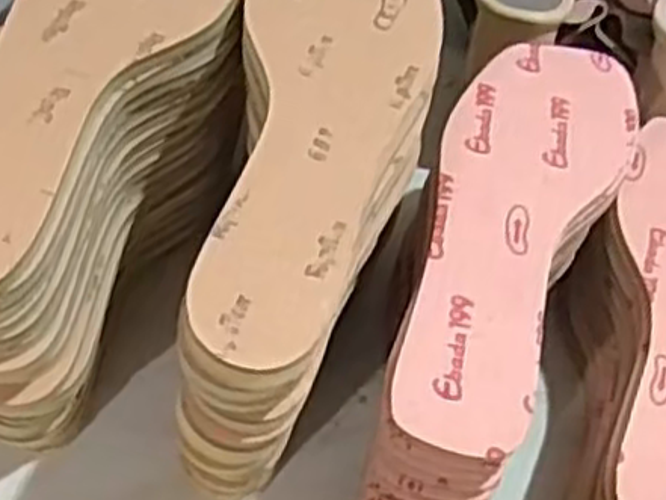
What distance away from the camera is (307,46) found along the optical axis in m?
0.416

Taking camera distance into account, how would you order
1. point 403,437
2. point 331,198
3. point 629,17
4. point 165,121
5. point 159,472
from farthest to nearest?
point 629,17
point 159,472
point 165,121
point 403,437
point 331,198

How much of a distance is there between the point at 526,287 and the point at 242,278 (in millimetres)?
141

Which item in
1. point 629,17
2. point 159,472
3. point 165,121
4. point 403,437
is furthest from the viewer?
point 629,17

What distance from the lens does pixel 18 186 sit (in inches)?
14.61

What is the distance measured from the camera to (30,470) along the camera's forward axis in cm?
52.2

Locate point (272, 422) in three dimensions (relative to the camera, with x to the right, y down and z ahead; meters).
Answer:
(-0.024, 0.068, 0.397)

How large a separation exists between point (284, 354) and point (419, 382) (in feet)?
0.283

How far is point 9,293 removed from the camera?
36.8cm

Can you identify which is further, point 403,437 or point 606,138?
point 606,138

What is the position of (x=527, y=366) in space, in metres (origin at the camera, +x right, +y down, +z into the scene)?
(0.079, 0.047, 0.414)

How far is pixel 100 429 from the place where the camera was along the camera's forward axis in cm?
53.8

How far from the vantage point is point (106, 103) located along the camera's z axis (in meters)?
0.407

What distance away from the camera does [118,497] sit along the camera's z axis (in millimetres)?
519

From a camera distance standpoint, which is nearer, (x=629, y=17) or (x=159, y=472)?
(x=159, y=472)

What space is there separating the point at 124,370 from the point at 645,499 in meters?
0.279

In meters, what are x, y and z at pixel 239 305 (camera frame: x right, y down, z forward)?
(-0.033, 0.019, 0.347)

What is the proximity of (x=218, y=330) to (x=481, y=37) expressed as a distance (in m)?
0.320

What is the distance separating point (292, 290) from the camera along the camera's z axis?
0.353 m

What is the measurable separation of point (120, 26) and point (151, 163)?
3.38 inches

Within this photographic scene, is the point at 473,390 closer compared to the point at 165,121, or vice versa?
the point at 473,390

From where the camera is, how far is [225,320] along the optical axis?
1.128 feet

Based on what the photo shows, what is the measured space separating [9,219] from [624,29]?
46.5 centimetres
